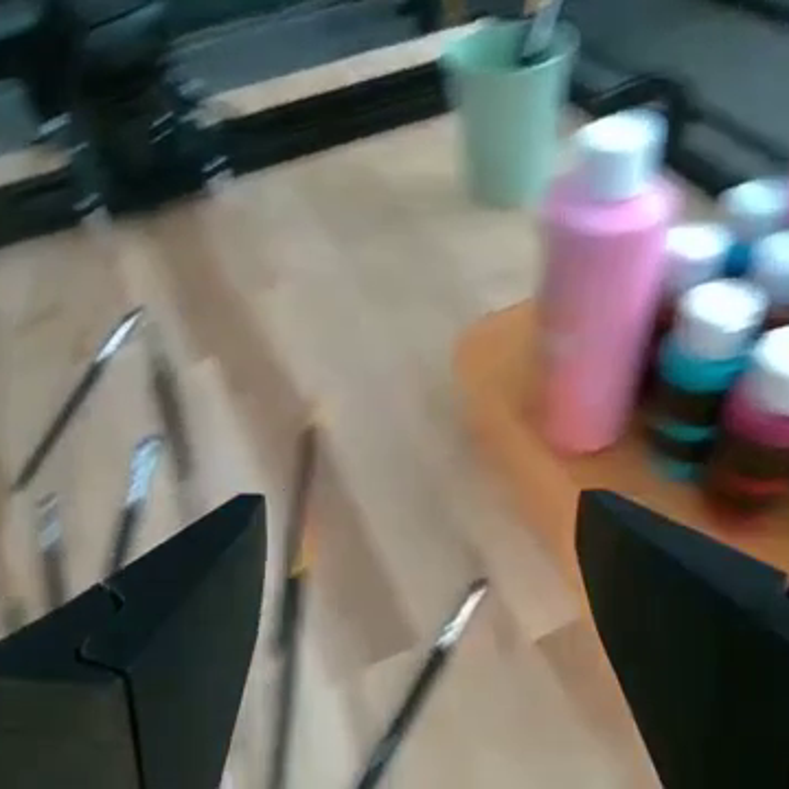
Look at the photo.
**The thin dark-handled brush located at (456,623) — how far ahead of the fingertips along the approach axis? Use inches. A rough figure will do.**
6 inches.

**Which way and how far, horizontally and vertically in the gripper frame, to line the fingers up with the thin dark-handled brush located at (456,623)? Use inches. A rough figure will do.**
It's 1 inch to the right and 6 inches down.

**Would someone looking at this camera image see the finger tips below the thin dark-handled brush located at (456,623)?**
No.

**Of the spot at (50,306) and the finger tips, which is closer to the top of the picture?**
The spot at (50,306) is nearer the top of the picture than the finger tips.

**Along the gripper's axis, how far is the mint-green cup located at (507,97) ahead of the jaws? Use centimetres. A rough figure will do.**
40 centimetres.

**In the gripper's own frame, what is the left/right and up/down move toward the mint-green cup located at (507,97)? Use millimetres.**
Aligning the claw with the mint-green cup located at (507,97) in the end effector's frame takes 80 millimetres to the right and 75 millimetres up.

